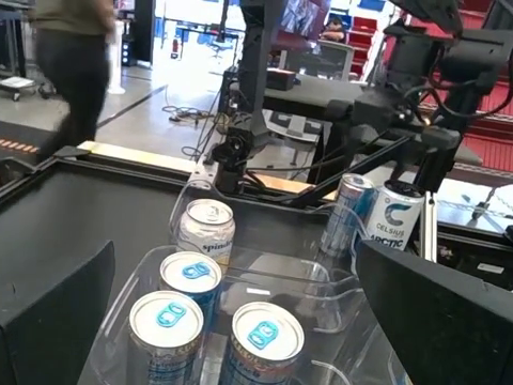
The left-right offset of the white can at (395, 210) with respect to the end effector is 9.4in to the right.
Relative to the end effector, the silver can at (205, 224) falls on the left.
For the fingertips to be even with the silver can at (205, 224), the arm must advance 10.3in.
